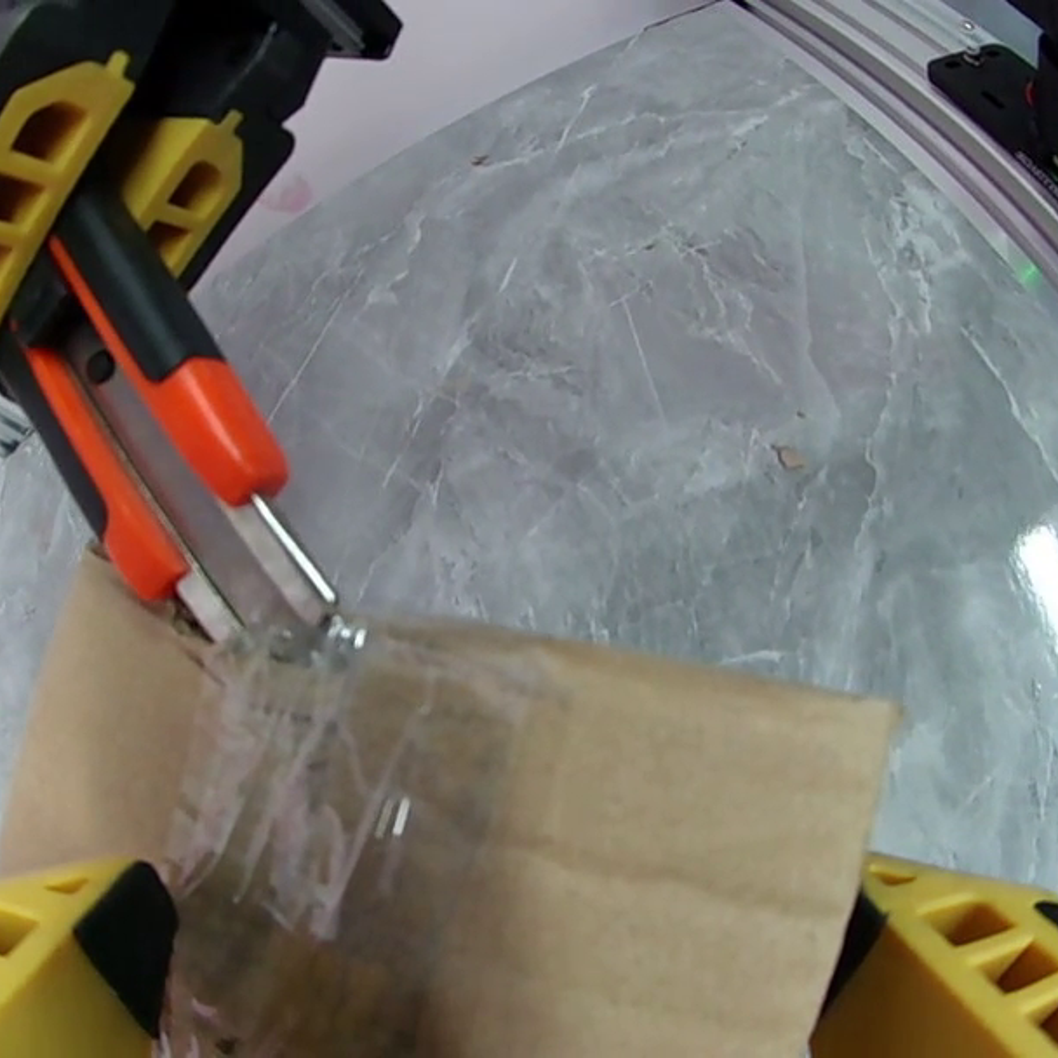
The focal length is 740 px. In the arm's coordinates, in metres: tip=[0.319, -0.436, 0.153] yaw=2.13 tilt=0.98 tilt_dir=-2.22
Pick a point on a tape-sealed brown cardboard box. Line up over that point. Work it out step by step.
Tape-sealed brown cardboard box: at (622, 837)
Spot straight below the gripper: (500, 904)
Error right in the picture: about 0.023 m
Error up in the picture: about 0.009 m
Picture right, in the arm's axes = (cos(yaw), sin(yaw)) = (cos(2.13), sin(2.13)) = (-0.531, 0.848)
Picture up, in the arm's axes = (-sin(yaw), cos(yaw)) = (-0.848, -0.531)
Move = error right * picture right + error up * picture up = 0.023 * (-0.531, 0.848) + 0.009 * (-0.848, -0.531) = (-0.020, 0.015) m
New position = tip + move = (0.319, -0.436) + (-0.020, 0.015) = (0.299, -0.421) m
Length of the move = sqrt((-0.020)^2 + 0.015^2) = 0.025 m
Lined up already (within 0.02 m)? 0.025 >= 0.02, so no
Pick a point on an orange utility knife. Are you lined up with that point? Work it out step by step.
Orange utility knife: at (200, 418)
Spot straight below the gripper: (500, 904)
Error right in the picture: about -0.023 m
Error up in the picture: about 0.059 m
Picture right, in the arm's axes = (cos(yaw), sin(yaw)) = (cos(2.13), sin(2.13)) = (-0.531, 0.848)
Picture up, in the arm's axes = (-sin(yaw), cos(yaw)) = (-0.848, -0.531)
Move = error right * picture right + error up * picture up = -0.023 * (-0.531, 0.848) + 0.059 * (-0.848, -0.531) = (-0.038, -0.051) m
New position = tip + move = (0.319, -0.436) + (-0.038, -0.051) = (0.281, -0.487) m
Length of the move = sqrt((-0.038)^2 + (-0.051)^2) = 0.064 m
Lined up (within 0.02 m)? 0.064 >= 0.02, so no
